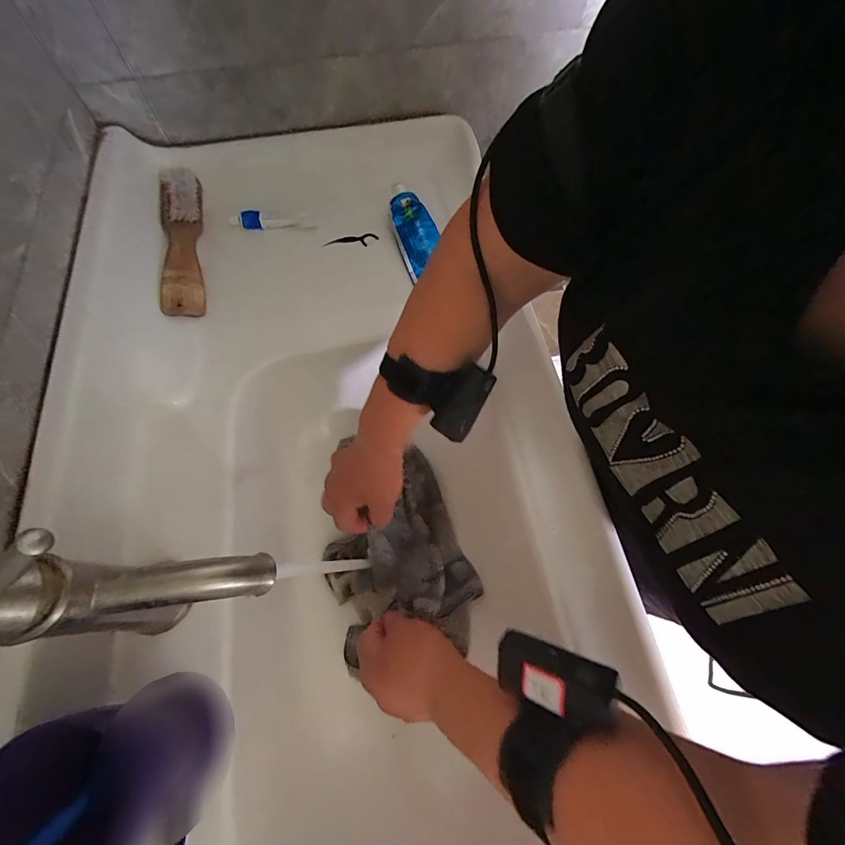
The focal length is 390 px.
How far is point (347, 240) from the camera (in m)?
0.507
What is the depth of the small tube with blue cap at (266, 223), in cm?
50.2
